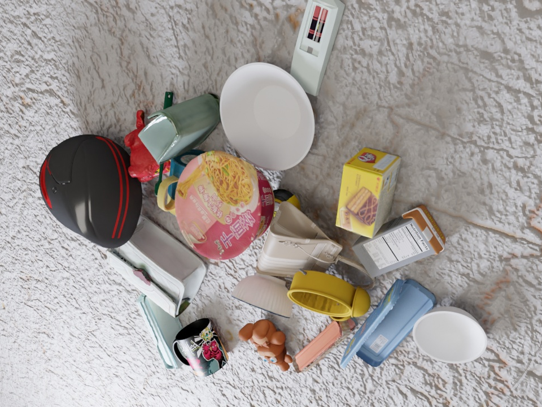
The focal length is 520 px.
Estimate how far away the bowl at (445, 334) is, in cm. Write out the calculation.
Opposite edges: (412, 335), (486, 335)
True span ≈ 11.7 cm
Span in the image = 486 − 412 = 74 px
Depth = focal length × true span ÷ span in the image = 520 × 11.7 ÷ 74 = 82.2 cm
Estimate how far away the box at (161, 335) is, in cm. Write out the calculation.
Opposite edges: (143, 294), (177, 368)
True span ≈ 18.7 cm
Span in the image = √((177 − 143)² + (368 − 294)²) = 81 px
Depth = focal length × true span ÷ span in the image = 520 × 18.7 ÷ 81 = 120.0 cm
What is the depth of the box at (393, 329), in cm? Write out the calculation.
Opposite edges: (412, 279), (343, 368)
True span ≈ 19.1 cm
Span in the image = √((412 − 343)² + (368 − 279)²) = 113 px
Depth = focal length × true span ÷ span in the image = 520 × 19.1 ÷ 113 = 87.9 cm
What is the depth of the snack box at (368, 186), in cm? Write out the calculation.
Opposite edges: (377, 149), (358, 235)
True span ≈ 13.0 cm
Span in the image = √((377 − 358)² + (235 − 149)²) = 88 px
Depth = focal length × true span ÷ span in the image = 520 × 13.0 ÷ 88 = 76.8 cm
